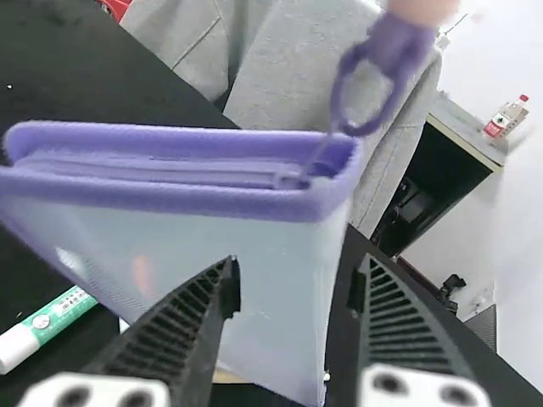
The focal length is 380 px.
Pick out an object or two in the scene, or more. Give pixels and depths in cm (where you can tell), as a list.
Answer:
- pouch (187,220)
- glue stick (42,326): 22.9 cm

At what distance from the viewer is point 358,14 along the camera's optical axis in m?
0.613

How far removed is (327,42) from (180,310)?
0.613 m

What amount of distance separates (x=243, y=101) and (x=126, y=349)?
643 mm

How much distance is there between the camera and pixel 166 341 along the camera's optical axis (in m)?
0.091

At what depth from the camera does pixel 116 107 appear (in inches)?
17.19

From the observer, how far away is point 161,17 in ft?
2.129

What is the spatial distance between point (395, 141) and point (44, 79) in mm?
536

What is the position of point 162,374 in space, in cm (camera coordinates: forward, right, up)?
(8.3, -2.3, -3.7)

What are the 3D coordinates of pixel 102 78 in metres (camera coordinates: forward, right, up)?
(0.461, -0.197, 0.145)

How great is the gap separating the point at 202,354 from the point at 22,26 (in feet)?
1.680

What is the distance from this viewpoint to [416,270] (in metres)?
1.894

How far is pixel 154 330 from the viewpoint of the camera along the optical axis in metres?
0.094

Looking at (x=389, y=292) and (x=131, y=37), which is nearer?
(x=389, y=292)

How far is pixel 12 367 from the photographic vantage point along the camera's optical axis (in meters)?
0.214

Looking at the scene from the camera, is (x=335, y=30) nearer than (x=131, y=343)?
No

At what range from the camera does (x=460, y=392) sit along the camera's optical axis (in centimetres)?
7.5

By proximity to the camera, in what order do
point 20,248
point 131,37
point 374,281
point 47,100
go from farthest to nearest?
point 131,37 > point 47,100 > point 20,248 > point 374,281
